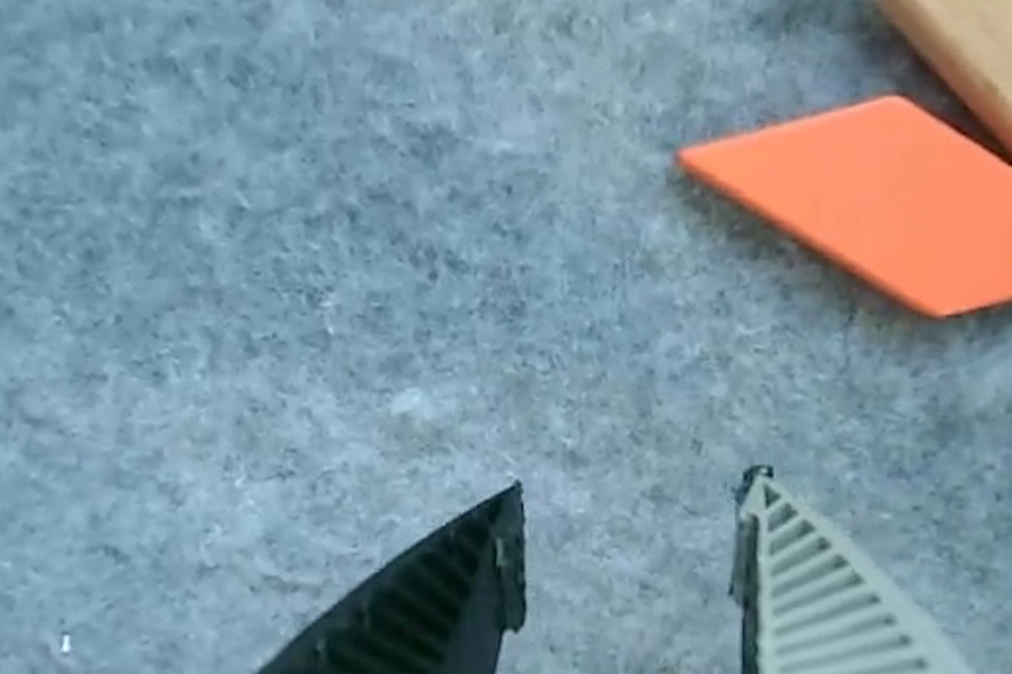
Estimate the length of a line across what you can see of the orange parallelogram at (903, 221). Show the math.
True span ≈ 2.5 cm
Opposite edges: (867, 281), (958, 133)
Span in pixels = √((958 − 867)² + (281 − 133)²) = 174 px
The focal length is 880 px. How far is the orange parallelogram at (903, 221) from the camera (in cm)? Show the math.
Depth = focal length × true span / span in pixels = 880 × 2.5 / 174 = 12.6 cm
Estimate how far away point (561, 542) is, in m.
0.16
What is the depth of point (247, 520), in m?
0.16
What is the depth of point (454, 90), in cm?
14.3
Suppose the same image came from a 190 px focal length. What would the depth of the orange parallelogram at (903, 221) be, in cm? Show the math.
Depth = focal length × true span / span in pixels = 190 × 2.5 / 174 = 2.7 cm
